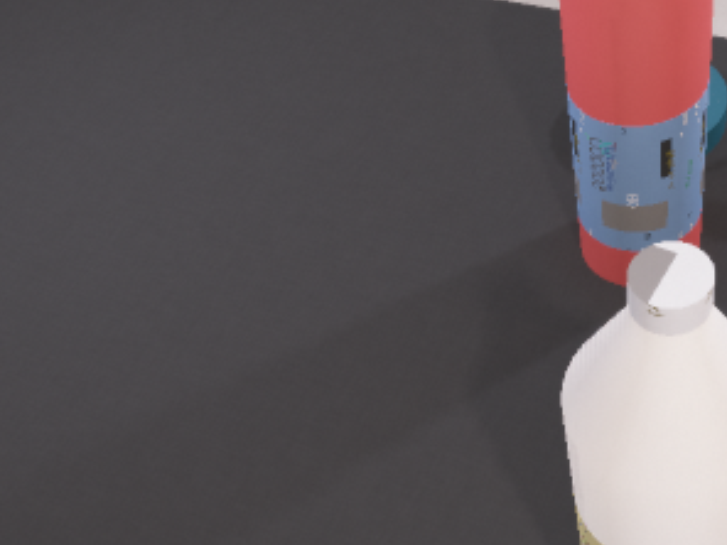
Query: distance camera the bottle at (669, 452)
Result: 377 millimetres.
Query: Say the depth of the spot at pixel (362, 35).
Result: 987 millimetres.
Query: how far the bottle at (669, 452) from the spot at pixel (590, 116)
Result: 303 millimetres.
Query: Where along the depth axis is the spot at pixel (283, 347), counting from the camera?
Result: 774 millimetres.
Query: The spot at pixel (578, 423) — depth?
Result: 403 millimetres.
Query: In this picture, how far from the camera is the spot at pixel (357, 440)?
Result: 707 millimetres.
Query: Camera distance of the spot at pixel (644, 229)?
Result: 686 millimetres.
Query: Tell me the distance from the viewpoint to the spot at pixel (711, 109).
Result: 795 millimetres.
